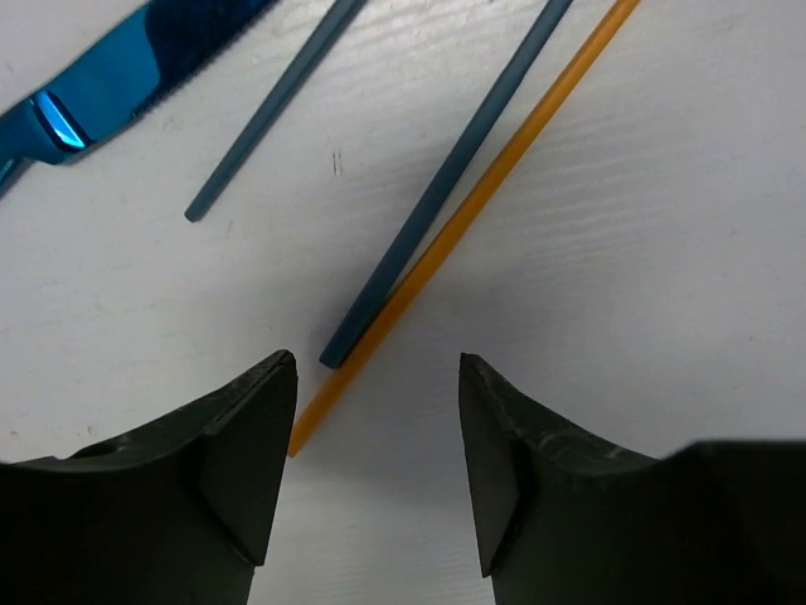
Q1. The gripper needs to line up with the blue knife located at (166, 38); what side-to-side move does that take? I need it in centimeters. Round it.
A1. 6 cm to the left

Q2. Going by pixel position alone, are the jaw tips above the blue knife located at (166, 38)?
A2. no

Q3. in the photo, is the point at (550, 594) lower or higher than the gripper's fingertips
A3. lower

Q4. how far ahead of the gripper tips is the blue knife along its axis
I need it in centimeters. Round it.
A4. 6 cm

